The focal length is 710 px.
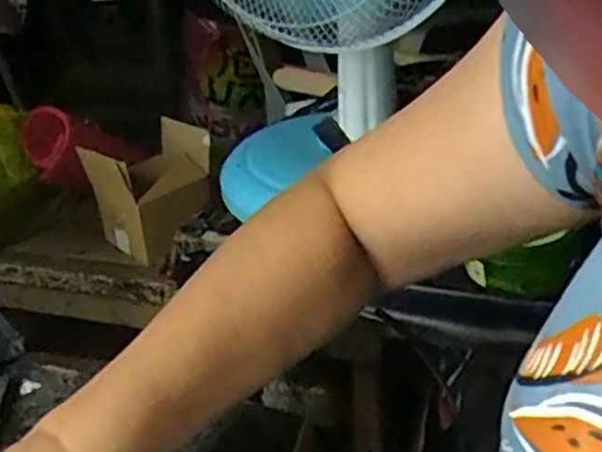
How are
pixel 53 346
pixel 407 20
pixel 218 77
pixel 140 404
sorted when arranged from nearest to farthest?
pixel 140 404, pixel 407 20, pixel 53 346, pixel 218 77

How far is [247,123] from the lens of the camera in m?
2.099

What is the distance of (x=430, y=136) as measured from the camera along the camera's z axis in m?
0.343

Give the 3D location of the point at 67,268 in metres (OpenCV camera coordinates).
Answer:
(-0.353, 0.065, 1.061)

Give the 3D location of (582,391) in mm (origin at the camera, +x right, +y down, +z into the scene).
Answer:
(92, 54, 236)

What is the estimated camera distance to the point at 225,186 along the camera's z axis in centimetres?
79.5

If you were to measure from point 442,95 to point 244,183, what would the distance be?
0.469 meters

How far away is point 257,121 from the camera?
2.111 m

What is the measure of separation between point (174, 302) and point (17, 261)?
897mm

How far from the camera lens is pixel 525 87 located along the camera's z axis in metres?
0.264

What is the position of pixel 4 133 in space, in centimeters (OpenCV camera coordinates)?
(-44.4, -13.9, 104.6)

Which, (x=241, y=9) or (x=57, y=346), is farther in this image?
(x=57, y=346)

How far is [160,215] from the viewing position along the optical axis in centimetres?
101.8

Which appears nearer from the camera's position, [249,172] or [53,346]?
[249,172]

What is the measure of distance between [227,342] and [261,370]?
25 mm

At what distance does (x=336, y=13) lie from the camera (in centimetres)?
59.5

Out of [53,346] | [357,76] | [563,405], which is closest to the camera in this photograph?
[563,405]

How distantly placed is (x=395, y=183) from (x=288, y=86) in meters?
0.689

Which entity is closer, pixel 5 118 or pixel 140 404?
pixel 140 404

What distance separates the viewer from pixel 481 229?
0.333 m

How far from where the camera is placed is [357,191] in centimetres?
35.7

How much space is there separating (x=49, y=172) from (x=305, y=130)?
1.553 ft

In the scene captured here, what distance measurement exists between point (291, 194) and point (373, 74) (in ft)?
1.416
